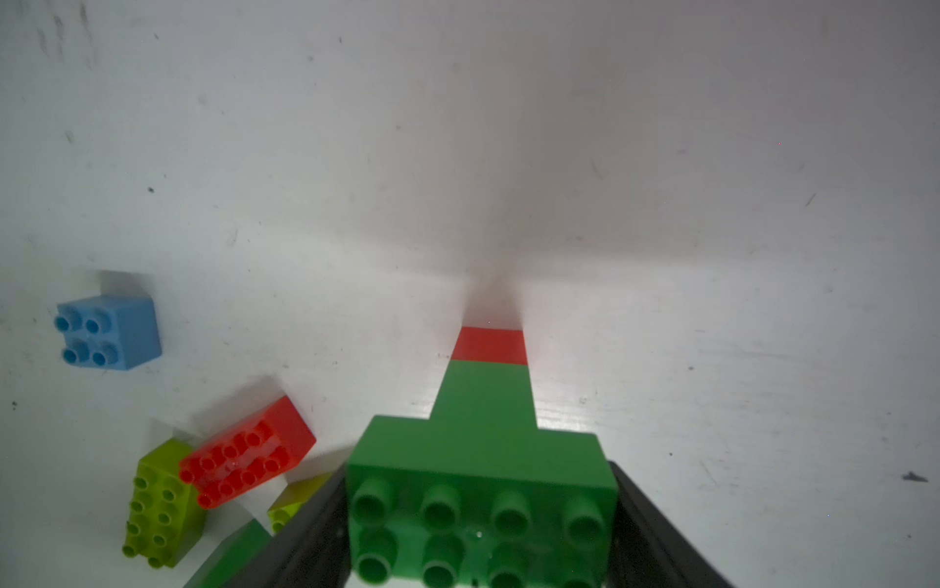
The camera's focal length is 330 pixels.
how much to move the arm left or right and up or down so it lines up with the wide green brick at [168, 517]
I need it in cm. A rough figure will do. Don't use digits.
Eighteen centimetres left and ten centimetres down.
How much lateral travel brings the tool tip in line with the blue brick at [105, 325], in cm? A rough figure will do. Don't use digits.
Eighteen centimetres left.
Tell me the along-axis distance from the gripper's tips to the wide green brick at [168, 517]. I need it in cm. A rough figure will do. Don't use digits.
Five centimetres.
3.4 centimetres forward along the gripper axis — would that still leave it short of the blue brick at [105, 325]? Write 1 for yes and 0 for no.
1
